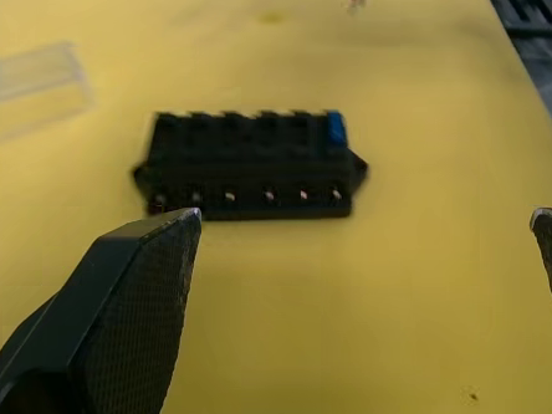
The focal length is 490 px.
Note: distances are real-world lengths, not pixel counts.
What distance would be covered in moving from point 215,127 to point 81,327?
16.5 centimetres

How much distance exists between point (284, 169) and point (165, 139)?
0.176 ft

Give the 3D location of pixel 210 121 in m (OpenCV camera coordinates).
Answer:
(-0.029, -0.039, 0.222)

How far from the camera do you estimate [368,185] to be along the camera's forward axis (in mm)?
233

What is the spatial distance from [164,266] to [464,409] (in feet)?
0.428

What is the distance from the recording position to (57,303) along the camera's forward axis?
6.7 centimetres

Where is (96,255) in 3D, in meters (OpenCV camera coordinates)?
(-0.026, 0.007, 0.075)

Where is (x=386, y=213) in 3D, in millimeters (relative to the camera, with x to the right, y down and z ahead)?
(51, 3, 223)

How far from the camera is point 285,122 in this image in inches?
8.65

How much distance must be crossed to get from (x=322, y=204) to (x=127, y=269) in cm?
14.9

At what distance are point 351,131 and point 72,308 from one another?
0.678ft

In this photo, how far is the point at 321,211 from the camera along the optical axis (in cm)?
21.6

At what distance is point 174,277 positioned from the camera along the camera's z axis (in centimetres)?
8.9

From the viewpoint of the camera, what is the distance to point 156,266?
8.0cm

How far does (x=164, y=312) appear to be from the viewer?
0.275ft

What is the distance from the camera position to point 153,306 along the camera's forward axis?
0.259 feet

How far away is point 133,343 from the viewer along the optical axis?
7.2 cm
